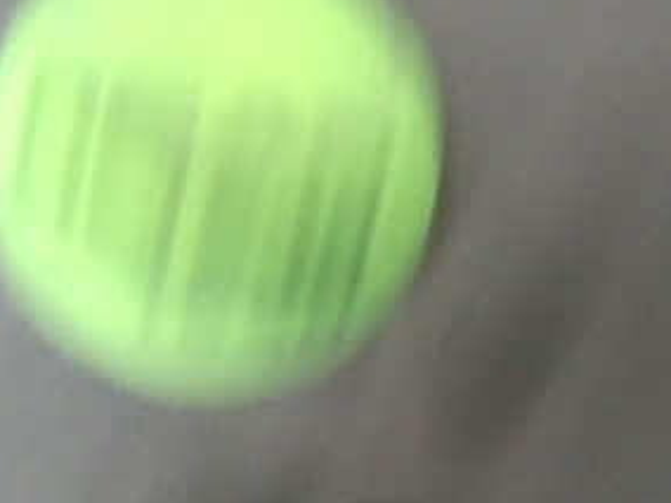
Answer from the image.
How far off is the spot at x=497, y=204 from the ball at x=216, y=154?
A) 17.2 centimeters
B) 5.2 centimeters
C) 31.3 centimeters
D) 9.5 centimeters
B
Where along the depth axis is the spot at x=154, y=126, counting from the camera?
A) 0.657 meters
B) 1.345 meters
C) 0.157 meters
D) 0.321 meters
C
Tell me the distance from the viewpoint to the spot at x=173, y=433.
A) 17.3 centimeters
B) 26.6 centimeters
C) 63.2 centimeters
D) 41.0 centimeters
A
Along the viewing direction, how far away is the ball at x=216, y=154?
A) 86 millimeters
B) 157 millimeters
B
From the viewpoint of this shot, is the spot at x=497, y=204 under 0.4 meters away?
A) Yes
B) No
A
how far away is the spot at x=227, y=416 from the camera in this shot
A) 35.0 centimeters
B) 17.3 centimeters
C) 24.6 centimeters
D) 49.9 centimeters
B
